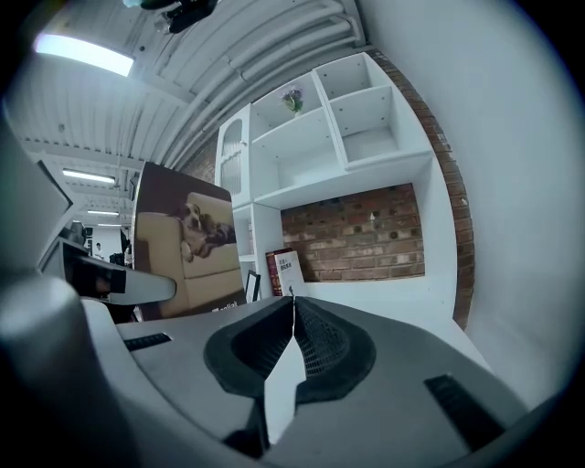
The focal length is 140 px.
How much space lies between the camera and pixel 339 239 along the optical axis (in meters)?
0.724

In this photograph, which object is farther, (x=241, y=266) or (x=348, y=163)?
(x=241, y=266)

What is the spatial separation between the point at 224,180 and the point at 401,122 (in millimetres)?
901

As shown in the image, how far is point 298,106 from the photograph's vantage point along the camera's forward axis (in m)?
0.594

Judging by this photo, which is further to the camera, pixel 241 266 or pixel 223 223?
pixel 241 266

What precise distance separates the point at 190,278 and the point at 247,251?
2.462 feet

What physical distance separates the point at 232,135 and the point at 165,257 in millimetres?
883

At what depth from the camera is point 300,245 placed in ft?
2.737

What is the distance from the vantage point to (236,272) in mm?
211

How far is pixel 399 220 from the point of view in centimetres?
57.8

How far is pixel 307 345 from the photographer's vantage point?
0.083 meters

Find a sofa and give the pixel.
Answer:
(163,259)

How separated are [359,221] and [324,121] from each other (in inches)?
20.24

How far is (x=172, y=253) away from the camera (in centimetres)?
13.4

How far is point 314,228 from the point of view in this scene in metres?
0.790

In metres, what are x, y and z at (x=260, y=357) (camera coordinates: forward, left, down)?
(0.065, 0.020, 0.077)

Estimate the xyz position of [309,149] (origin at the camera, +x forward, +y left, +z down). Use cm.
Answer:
(73.1, -9.3, -47.1)

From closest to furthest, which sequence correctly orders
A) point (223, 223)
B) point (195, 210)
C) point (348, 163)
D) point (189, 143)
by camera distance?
point (195, 210) → point (223, 223) → point (348, 163) → point (189, 143)
